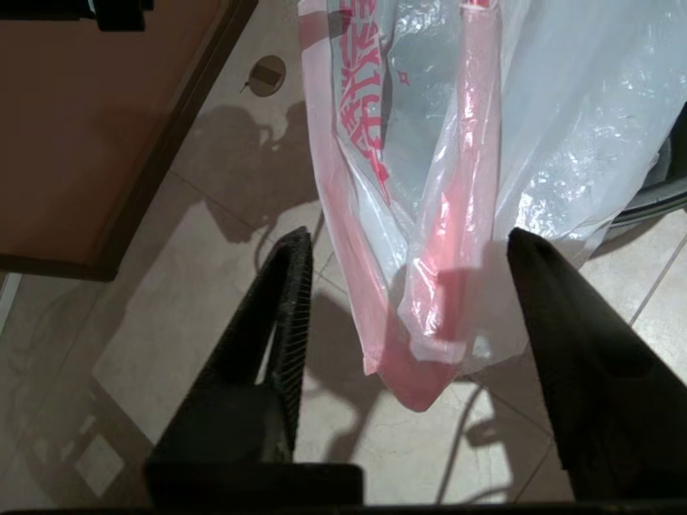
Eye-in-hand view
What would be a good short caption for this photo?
Plastic bag above a tiled floor
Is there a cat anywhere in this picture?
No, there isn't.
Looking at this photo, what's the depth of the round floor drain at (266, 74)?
The camera's distance to the round floor drain at (266, 74) comes out to 61.4cm.
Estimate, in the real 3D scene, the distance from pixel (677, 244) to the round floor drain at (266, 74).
As the crow flies, pixel (677, 244) to the round floor drain at (266, 74) is 50.8cm.
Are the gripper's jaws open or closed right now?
The gripper is open.
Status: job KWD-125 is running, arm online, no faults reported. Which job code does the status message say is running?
KWD-125
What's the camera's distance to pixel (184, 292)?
Relative to the camera, pixel (184, 292) sits at a depth of 63.9cm.
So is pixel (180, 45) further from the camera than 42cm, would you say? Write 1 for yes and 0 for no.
1
